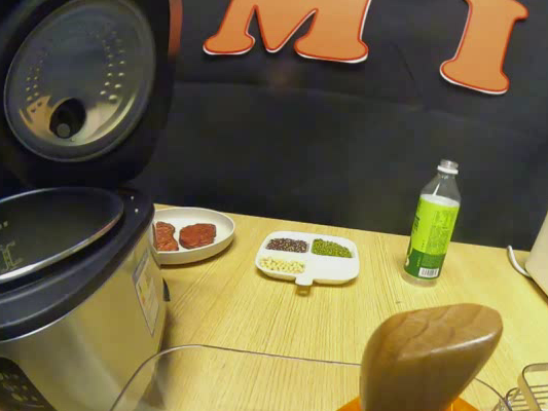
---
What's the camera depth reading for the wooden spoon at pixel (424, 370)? 6.2 centimeters
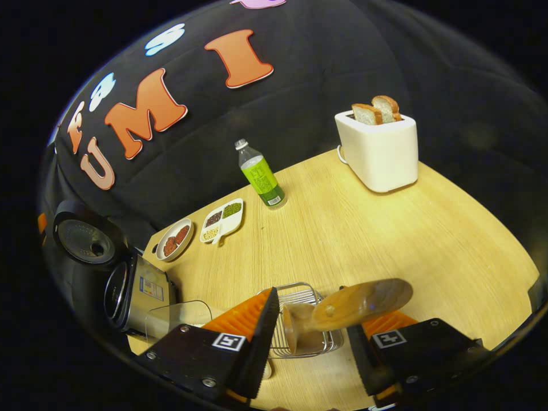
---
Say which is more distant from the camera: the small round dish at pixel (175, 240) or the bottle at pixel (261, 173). The small round dish
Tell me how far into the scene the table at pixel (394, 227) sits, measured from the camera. 25.8 centimeters
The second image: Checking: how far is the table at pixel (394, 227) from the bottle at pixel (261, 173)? 30.4 centimeters
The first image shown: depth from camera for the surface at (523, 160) 57.0 centimeters
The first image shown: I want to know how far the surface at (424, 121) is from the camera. 61.1 centimeters
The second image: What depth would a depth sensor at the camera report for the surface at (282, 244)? 36.4 centimeters
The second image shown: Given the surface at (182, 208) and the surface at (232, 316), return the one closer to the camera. The surface at (232, 316)
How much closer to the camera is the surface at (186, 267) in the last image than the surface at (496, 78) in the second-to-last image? 7.3 centimeters
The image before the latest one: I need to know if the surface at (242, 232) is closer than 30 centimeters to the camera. No
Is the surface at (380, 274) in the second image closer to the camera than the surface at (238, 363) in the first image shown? Yes
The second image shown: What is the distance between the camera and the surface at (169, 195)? 72.8 centimeters
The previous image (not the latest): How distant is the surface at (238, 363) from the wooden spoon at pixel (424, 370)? 26.9 centimeters
